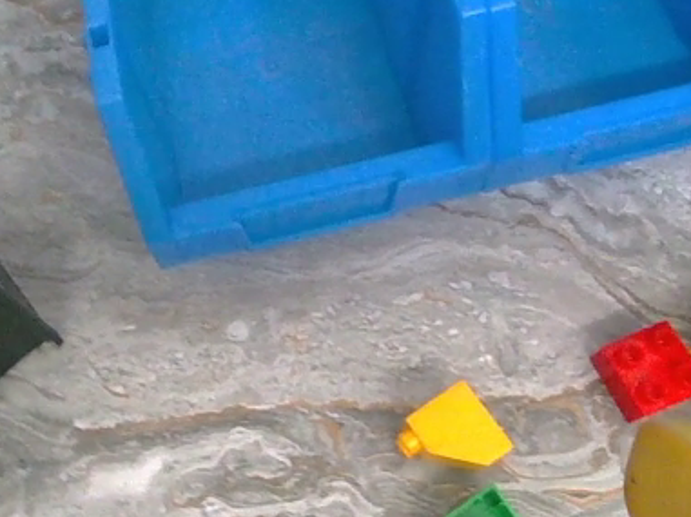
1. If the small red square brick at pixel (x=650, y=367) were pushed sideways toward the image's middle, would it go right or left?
left
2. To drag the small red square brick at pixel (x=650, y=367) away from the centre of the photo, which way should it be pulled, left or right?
right
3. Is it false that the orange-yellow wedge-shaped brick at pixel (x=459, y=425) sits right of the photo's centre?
no
